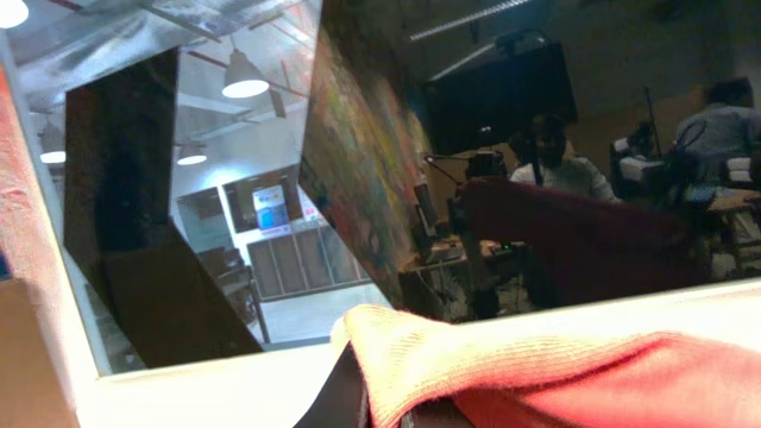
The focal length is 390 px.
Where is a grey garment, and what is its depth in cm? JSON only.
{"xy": [728, 140], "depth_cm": 35.0}
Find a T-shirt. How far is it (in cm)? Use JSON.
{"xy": [577, 178], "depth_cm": 39.4}
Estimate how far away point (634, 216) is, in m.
0.385
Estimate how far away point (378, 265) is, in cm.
46.8
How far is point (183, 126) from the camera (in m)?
0.508
